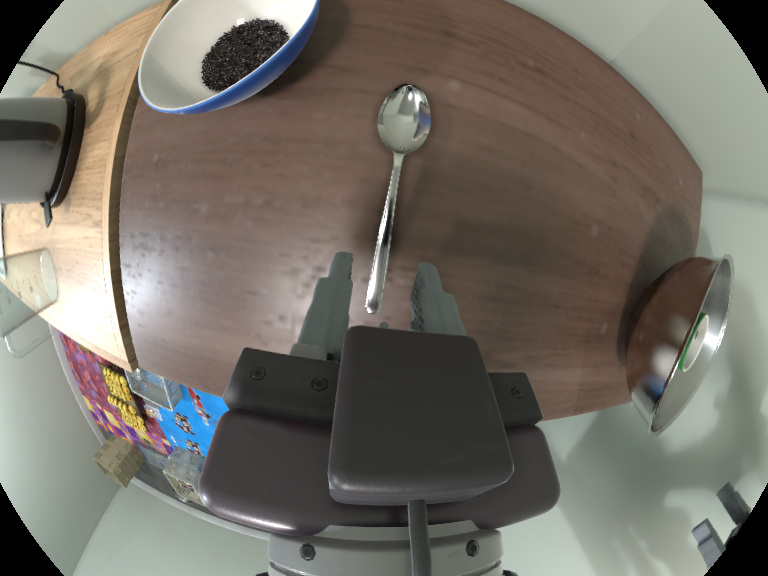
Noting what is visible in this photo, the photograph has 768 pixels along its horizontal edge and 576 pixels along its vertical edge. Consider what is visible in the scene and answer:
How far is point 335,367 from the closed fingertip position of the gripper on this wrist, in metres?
0.093

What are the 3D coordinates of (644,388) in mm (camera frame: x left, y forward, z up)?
(-295, 171, -114)

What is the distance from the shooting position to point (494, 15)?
0.138 m

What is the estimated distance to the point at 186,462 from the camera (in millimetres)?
1221

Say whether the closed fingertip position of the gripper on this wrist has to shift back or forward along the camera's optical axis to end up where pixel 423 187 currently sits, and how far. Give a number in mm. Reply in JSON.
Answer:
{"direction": "forward", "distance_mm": 34}

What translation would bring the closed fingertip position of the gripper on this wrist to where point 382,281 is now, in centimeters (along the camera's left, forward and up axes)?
(0.1, 5.1, -0.2)

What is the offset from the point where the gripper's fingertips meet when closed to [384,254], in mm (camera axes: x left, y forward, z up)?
(-1, 41, 19)

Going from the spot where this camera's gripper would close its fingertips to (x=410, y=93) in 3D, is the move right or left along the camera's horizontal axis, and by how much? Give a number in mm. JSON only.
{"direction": "right", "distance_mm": 21}

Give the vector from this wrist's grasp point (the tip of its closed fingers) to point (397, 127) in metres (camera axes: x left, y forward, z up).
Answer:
(-0.011, 0.016, 0.117)

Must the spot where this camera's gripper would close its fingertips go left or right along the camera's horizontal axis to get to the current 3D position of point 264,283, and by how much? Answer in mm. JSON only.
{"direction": "left", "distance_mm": 102}

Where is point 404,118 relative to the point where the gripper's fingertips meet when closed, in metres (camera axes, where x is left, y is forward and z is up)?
(-0.017, 0.014, 0.125)

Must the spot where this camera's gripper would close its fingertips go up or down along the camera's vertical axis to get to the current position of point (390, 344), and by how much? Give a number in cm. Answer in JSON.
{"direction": "down", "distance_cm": 1.9}

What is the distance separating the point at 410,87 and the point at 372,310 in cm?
18.5

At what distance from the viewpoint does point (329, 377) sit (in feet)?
0.222

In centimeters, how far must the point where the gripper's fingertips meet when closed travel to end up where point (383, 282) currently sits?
5.1

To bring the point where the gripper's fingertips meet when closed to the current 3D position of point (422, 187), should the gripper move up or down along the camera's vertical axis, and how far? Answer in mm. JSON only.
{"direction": "up", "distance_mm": 72}

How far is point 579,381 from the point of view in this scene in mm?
269

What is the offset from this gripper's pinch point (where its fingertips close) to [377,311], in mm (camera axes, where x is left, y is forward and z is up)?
(5, 58, -26)
